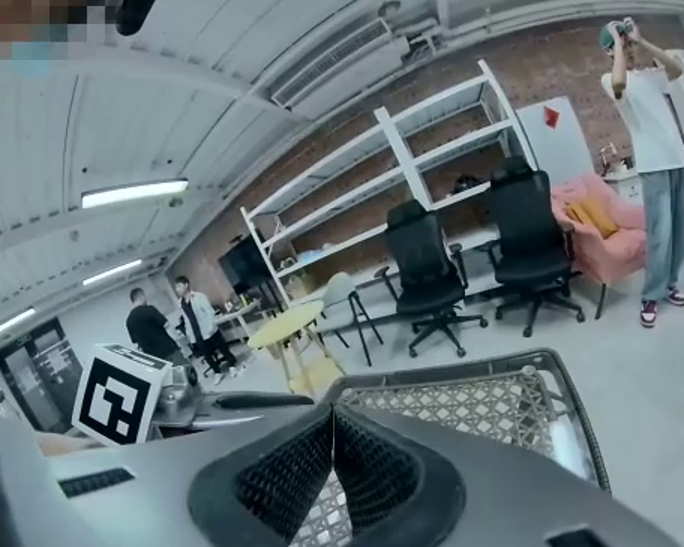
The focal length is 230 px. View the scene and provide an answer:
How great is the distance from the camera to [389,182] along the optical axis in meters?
2.185

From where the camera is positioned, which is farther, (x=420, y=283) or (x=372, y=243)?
(x=372, y=243)

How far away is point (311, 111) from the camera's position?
7.046 feet

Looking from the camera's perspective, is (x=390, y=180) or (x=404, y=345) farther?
(x=390, y=180)

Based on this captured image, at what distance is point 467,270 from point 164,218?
4.447 m

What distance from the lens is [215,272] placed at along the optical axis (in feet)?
13.482

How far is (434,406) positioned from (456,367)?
0.410 feet

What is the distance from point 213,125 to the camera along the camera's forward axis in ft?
6.522

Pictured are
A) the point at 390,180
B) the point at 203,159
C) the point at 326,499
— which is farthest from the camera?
the point at 203,159

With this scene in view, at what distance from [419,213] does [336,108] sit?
1.560m

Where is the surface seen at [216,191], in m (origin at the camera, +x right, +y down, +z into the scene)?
(-1.985, -1.354, 3.302)

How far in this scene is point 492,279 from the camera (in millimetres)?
1761

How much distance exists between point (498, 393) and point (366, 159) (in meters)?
2.513

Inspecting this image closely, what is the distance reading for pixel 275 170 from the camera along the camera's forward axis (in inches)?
113.74

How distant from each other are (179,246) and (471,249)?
529.7cm

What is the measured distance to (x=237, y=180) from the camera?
310.2 cm

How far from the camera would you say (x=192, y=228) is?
3990mm

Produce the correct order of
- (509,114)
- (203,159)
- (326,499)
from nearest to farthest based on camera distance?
(326,499), (509,114), (203,159)

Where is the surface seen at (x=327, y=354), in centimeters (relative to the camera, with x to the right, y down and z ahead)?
(-10.2, 57.7, 154.8)

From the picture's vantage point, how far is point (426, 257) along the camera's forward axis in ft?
5.640

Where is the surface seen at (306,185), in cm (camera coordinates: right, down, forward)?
(-38.0, -97.0, 240.8)

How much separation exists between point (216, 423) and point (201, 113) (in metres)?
2.605

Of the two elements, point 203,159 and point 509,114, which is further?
point 203,159
